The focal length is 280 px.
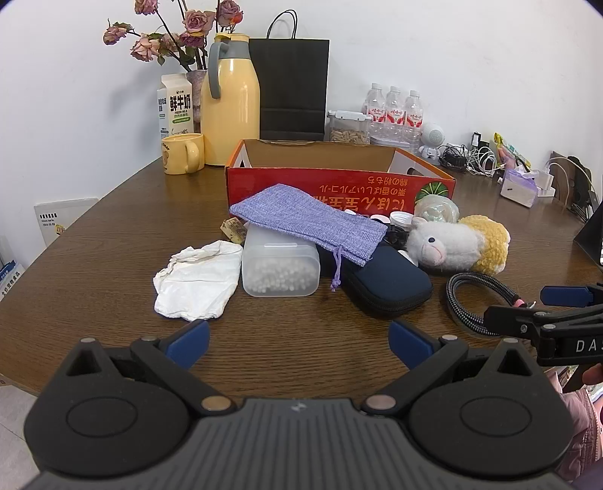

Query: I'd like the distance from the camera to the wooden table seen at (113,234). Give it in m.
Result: 0.328 metres or so.
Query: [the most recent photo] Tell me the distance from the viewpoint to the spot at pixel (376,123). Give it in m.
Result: The spot at pixel (376,123) sits about 0.756 metres away.
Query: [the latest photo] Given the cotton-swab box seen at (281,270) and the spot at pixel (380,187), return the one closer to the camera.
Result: Looks like the cotton-swab box seen at (281,270).
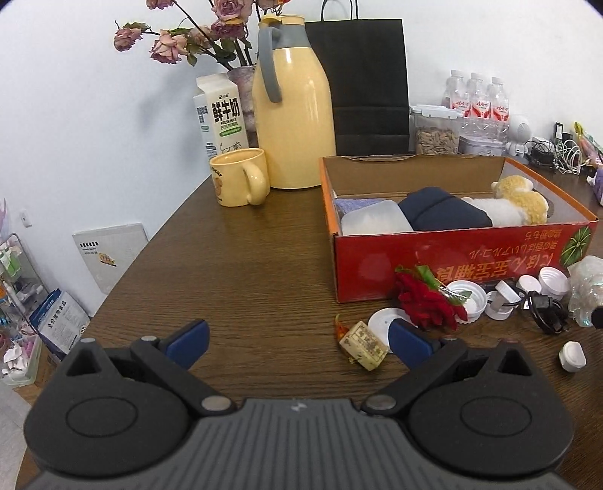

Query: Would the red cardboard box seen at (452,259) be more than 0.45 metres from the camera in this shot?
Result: no
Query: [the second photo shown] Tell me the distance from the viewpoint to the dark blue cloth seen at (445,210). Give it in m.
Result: The depth is 0.272 metres.
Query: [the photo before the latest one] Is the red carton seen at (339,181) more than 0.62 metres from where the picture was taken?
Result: no
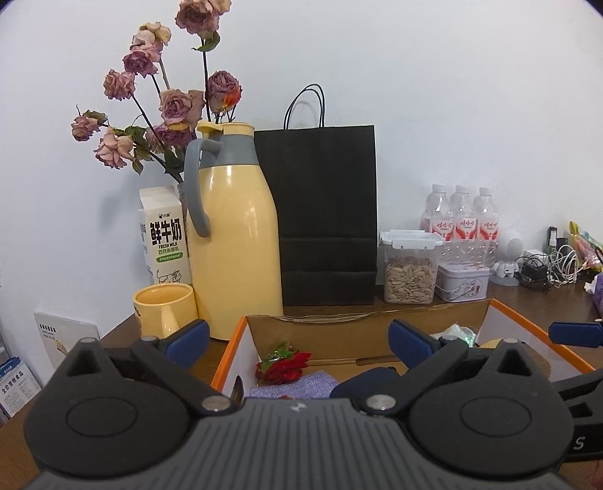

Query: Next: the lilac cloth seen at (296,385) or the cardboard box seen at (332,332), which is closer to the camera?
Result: Going with the lilac cloth.
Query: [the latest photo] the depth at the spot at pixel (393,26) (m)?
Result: Depth: 0.492 metres.
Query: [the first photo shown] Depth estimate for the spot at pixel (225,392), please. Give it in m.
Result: 0.162 metres or so.
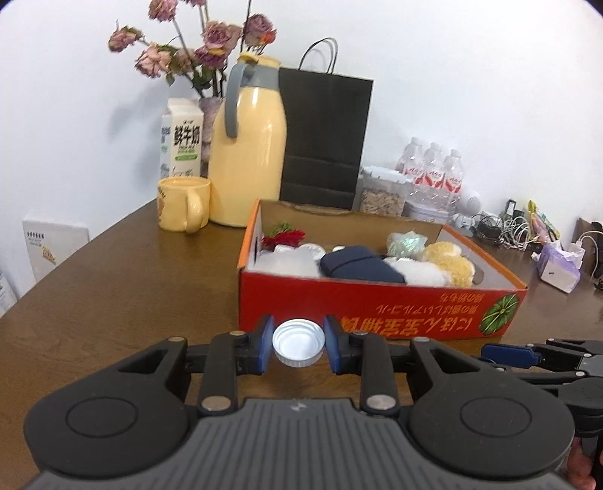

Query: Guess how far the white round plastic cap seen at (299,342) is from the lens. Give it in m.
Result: Maybe 0.132 metres.
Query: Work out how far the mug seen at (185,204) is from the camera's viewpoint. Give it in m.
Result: Roughly 0.423 metres.
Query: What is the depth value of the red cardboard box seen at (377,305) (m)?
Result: 0.235 metres, roughly.
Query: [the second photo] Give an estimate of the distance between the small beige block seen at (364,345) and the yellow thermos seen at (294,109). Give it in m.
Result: ~0.375 metres
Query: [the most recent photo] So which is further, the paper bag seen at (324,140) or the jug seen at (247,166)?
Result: The paper bag is further.
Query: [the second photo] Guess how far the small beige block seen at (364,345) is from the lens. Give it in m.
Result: I'd estimate 0.185 metres.
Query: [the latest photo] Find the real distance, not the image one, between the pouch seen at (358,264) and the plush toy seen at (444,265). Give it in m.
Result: They're about 0.104 metres apart.
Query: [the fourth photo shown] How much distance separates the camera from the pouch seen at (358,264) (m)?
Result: Looks like 0.314 metres.
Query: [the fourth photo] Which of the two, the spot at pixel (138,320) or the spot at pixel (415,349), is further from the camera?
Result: The spot at pixel (138,320) is deeper.
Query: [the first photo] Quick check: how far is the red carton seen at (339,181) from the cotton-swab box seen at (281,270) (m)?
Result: approx 0.173 metres
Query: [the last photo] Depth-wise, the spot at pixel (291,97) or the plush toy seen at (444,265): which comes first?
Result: The plush toy seen at (444,265).
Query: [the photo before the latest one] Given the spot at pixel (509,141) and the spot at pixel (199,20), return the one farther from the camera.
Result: Looks like the spot at pixel (509,141).
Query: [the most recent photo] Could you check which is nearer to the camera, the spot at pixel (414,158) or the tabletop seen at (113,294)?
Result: The tabletop seen at (113,294) is nearer.
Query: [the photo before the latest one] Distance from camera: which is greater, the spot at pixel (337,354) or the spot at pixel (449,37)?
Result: That would be the spot at pixel (449,37).
